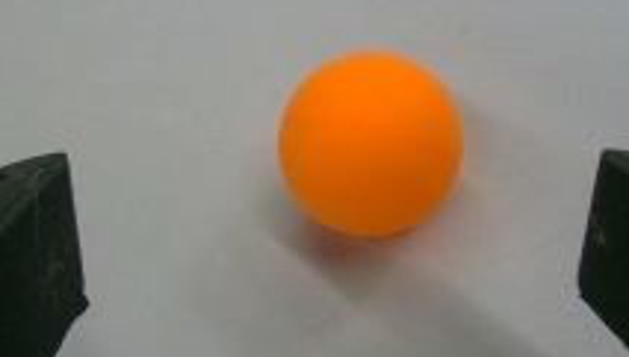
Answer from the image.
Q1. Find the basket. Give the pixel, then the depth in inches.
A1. Not in view

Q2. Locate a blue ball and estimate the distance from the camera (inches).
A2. Not in frame

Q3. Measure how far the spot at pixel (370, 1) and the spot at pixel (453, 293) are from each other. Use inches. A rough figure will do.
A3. 4 inches

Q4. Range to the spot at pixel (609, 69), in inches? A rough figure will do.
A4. 6 inches

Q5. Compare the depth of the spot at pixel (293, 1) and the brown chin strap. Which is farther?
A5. Brown chin strap not found

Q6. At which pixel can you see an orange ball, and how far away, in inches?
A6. (370, 143), 5 inches

